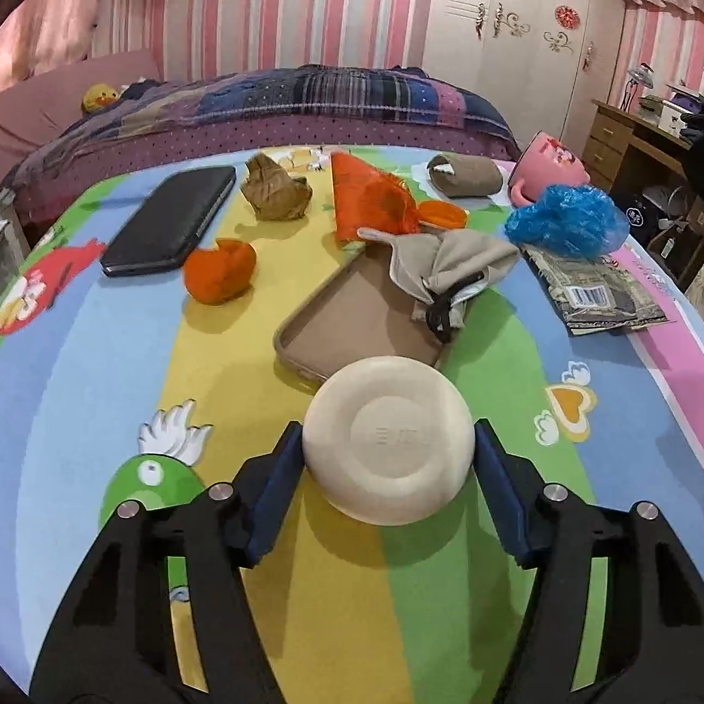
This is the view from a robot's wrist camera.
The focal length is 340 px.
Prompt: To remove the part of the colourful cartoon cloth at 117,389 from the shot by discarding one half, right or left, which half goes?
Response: left

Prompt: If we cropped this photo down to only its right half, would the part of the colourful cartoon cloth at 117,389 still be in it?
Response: no

